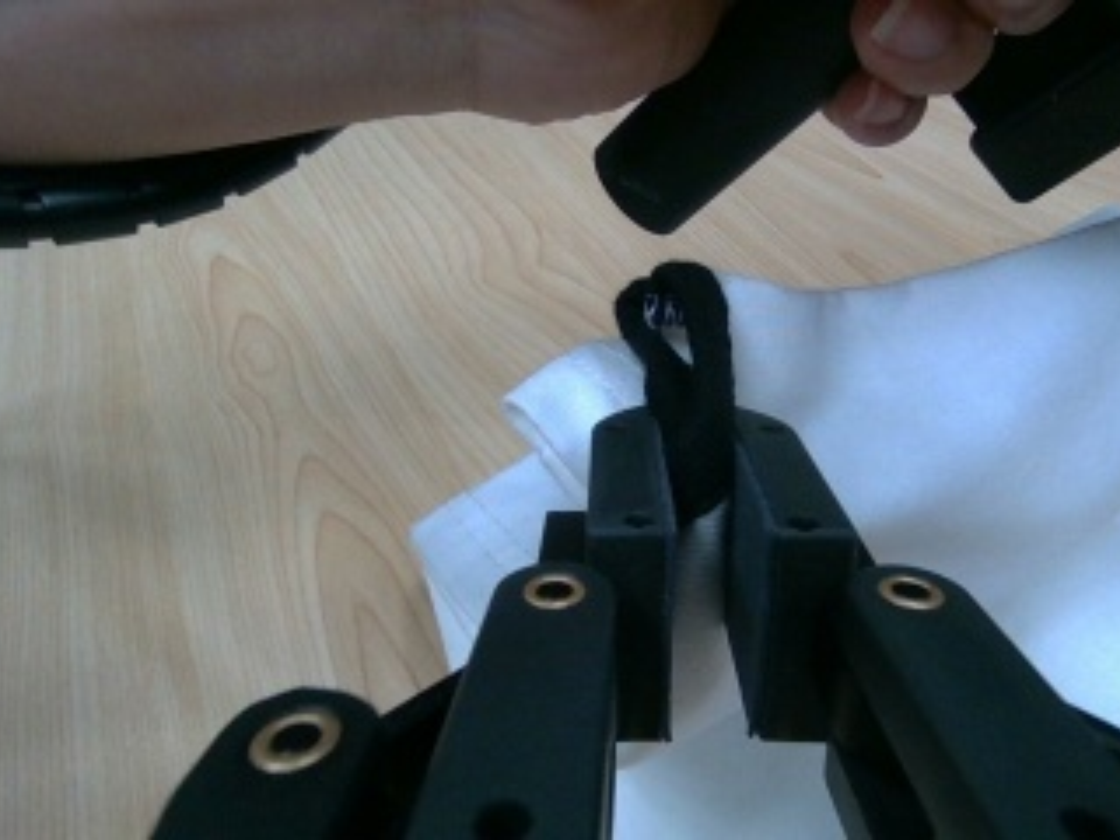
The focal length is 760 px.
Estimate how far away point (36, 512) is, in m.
0.26
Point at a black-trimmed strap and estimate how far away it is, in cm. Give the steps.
Position in the image: (670, 302)
Edges: (650, 401), (733, 375)
Apparent size = sqrt((733 - 650)^2 + (401 - 375)^2) = 87 px
Actual size ≈ 1.2 cm
Depth = focal length * actual size / apparent size = 760 * 1.2 / 87 = 10.5 cm
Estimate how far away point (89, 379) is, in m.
0.31
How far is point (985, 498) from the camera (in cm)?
12.0
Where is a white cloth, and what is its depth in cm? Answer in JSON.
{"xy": [999, 393], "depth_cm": 12.5}
